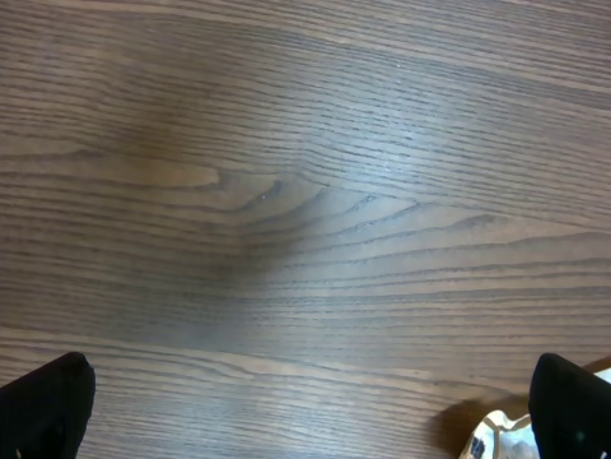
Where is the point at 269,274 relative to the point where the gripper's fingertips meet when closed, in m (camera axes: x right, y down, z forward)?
(-0.023, -0.004, 0.181)

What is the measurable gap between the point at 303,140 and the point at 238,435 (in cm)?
21.1

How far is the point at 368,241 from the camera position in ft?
0.91

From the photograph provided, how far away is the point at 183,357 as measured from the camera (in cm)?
28.1

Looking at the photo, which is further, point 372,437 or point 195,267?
point 372,437

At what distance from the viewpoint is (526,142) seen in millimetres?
275

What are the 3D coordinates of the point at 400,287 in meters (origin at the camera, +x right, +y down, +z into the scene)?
(0.065, 0.040, 0.285)

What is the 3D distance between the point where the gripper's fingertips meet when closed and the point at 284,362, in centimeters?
20.2

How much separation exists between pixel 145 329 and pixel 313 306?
11.4 cm

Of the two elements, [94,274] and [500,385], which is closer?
[94,274]

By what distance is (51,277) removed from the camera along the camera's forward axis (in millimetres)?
265

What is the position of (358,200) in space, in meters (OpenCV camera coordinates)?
(0.035, -0.019, 0.272)

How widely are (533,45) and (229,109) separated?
19.9 cm

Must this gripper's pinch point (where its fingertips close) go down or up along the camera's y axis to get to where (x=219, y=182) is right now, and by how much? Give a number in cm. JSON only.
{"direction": "up", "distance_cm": 6.3}

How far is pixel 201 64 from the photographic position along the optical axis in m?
0.25

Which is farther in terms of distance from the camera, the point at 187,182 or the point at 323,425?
the point at 323,425

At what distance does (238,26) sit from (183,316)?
0.19m

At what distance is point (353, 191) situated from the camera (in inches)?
10.67

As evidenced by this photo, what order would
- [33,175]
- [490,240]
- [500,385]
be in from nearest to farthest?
[33,175] < [490,240] < [500,385]

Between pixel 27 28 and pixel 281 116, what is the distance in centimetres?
15.6

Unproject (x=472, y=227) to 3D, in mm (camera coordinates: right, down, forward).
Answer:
(114, -1, 282)

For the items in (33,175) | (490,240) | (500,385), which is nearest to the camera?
(33,175)

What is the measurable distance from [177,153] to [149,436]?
0.20m

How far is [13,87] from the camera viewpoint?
24.4cm

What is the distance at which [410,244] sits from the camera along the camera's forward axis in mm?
280

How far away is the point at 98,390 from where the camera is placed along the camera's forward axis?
28.1 cm

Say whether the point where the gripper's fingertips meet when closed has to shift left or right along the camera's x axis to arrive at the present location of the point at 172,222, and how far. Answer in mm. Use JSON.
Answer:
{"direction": "left", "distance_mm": 84}
